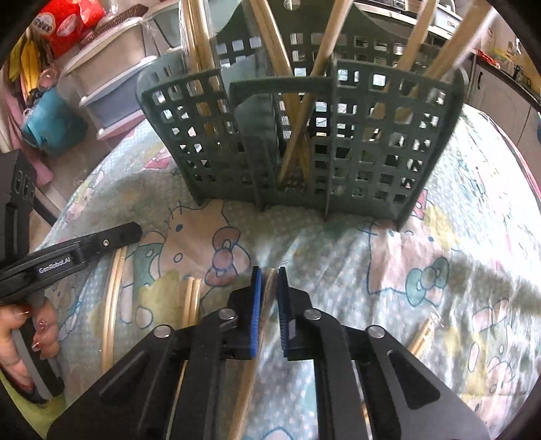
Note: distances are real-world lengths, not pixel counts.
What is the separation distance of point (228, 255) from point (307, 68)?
0.148 m

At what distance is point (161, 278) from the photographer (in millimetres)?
136

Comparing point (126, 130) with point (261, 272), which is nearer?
point (261, 272)

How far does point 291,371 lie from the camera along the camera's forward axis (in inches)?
3.65

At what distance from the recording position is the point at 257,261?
0.440ft

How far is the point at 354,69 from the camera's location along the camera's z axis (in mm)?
63

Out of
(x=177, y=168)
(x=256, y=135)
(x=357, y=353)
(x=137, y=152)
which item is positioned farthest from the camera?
(x=137, y=152)

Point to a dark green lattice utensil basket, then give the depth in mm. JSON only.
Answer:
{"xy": [304, 135], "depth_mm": 111}

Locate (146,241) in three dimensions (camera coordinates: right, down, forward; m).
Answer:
(-0.107, 0.017, 0.159)

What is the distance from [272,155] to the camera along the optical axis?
0.124m

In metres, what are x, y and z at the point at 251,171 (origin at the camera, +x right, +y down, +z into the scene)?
(-0.011, -0.033, 0.131)

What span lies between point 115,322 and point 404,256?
0.220 m

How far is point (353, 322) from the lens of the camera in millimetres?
103

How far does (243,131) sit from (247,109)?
1.3 centimetres

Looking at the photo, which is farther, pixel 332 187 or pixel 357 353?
pixel 332 187

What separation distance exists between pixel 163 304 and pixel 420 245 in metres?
0.183

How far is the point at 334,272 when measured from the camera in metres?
0.121

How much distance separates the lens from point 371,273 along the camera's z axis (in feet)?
0.375
